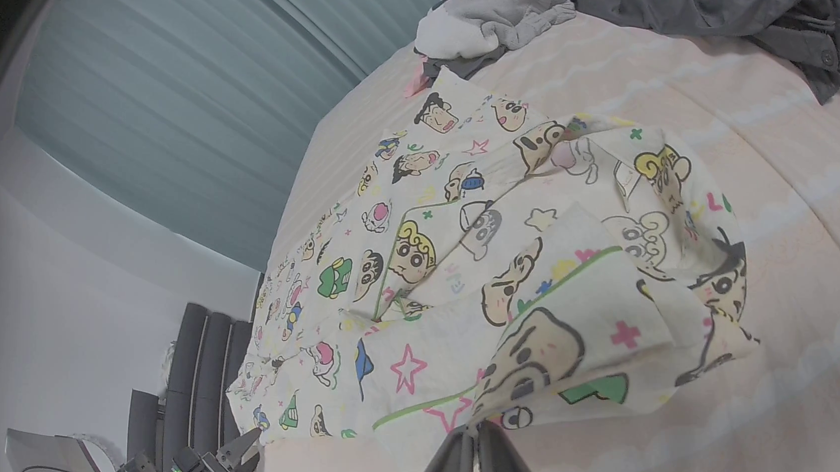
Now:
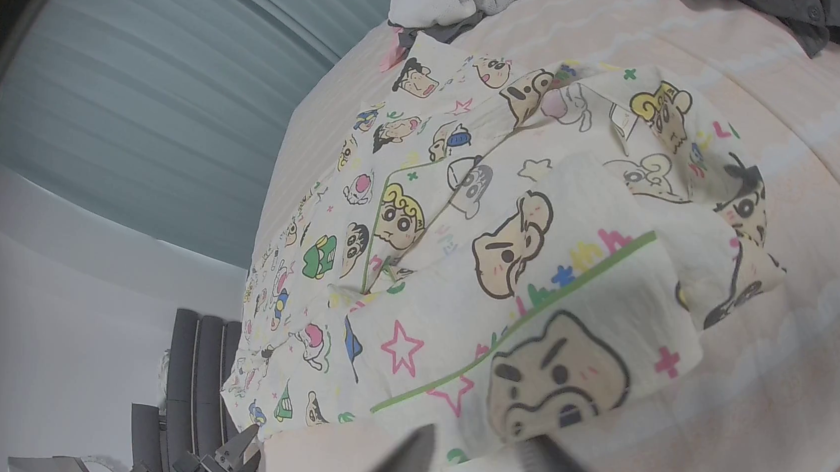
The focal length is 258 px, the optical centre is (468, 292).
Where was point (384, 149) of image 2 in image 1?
[403, 181]
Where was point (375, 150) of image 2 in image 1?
[395, 180]
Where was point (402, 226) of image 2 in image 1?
[415, 262]
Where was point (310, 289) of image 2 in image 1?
[324, 308]
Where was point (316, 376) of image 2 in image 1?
[324, 391]
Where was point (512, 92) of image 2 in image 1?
[525, 143]
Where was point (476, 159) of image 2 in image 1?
[487, 203]
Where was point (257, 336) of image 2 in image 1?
[267, 343]
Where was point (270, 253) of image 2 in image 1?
[286, 264]
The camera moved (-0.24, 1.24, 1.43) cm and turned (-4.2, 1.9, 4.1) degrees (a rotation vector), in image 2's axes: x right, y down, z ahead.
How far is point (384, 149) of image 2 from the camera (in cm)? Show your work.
In image 1: (403, 181)
Lens distortion: too large to triangulate
Depth by eye ≈ 23.1 cm
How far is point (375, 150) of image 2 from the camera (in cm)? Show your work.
In image 1: (395, 180)
Lens distortion: too large to triangulate
Depth by eye ≈ 23.9 cm
